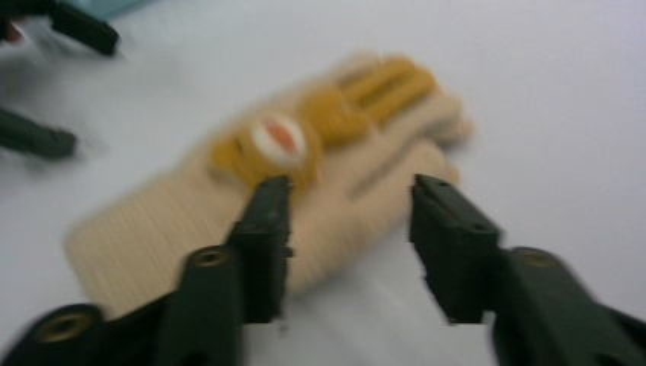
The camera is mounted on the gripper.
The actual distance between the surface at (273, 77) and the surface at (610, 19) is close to 10.3 inches.
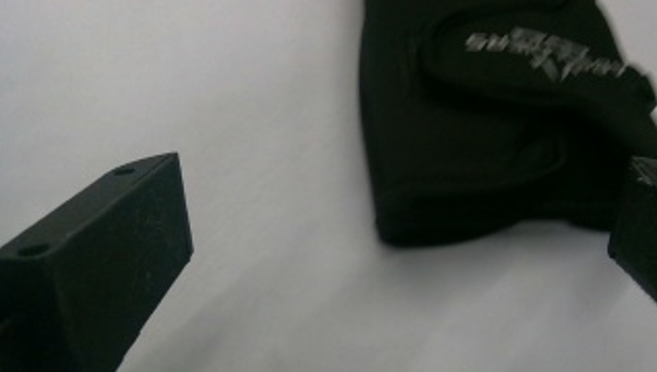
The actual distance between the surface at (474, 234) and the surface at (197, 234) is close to 3.3 inches.
